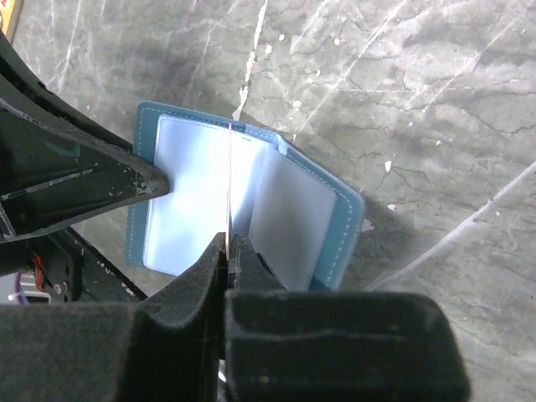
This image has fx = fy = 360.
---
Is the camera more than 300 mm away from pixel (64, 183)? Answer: nope
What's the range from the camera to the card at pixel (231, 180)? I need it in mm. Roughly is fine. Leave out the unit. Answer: 181
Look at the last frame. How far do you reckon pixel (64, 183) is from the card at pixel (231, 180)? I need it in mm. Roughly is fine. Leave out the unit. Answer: 84
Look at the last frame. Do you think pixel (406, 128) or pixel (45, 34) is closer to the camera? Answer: pixel (406, 128)
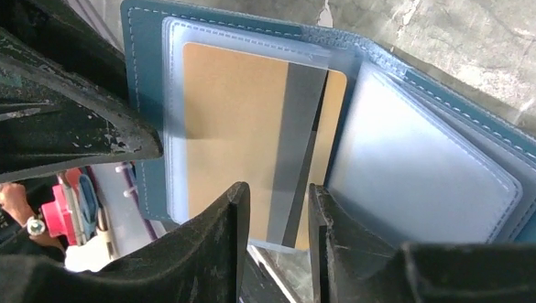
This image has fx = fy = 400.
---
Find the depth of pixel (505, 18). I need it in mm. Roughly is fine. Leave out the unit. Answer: 89
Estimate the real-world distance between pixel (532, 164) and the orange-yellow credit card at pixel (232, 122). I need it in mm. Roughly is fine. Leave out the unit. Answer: 93
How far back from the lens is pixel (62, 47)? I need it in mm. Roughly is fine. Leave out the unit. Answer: 144
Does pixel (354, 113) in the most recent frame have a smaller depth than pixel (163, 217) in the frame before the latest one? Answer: yep
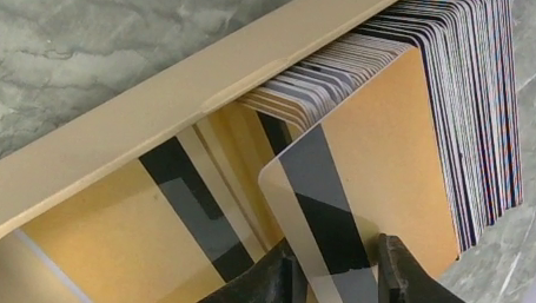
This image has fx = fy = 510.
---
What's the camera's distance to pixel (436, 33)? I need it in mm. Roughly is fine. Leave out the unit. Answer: 131
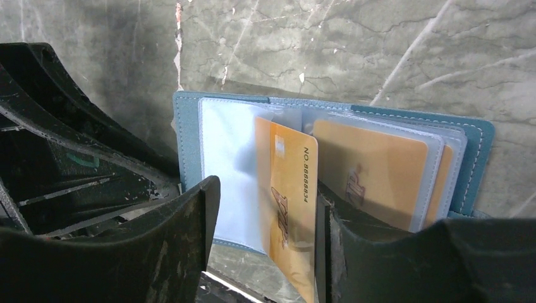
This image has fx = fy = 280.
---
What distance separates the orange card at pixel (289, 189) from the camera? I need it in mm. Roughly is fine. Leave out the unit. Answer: 132
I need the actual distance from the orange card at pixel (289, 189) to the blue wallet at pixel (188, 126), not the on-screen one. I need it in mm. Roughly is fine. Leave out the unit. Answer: 74
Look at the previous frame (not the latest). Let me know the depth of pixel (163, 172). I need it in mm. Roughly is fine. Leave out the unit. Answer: 165
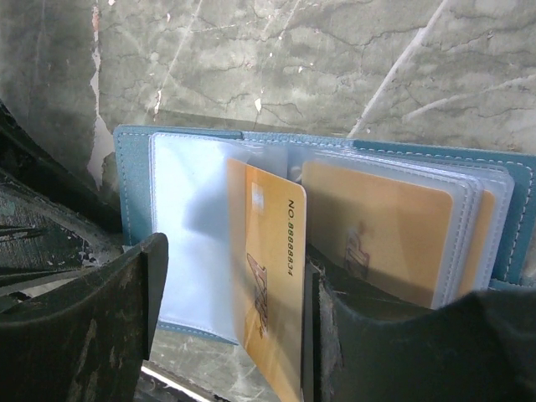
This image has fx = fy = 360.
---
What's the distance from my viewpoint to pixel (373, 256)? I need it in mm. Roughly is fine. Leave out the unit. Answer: 127
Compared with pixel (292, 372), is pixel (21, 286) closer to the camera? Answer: nope
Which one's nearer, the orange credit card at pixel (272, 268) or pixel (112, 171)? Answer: orange credit card at pixel (272, 268)
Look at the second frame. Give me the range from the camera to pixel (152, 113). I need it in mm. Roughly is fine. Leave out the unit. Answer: 149
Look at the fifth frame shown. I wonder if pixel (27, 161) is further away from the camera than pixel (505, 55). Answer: yep
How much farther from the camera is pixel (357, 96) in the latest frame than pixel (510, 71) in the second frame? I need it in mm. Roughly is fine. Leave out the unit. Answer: 40
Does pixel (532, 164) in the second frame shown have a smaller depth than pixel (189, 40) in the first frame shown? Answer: yep
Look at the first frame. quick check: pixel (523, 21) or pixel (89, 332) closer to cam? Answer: pixel (89, 332)
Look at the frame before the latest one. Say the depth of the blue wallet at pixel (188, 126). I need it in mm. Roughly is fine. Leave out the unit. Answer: 163
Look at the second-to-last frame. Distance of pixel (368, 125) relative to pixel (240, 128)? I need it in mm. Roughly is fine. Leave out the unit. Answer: 67
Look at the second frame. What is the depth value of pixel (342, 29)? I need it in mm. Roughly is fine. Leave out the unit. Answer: 125
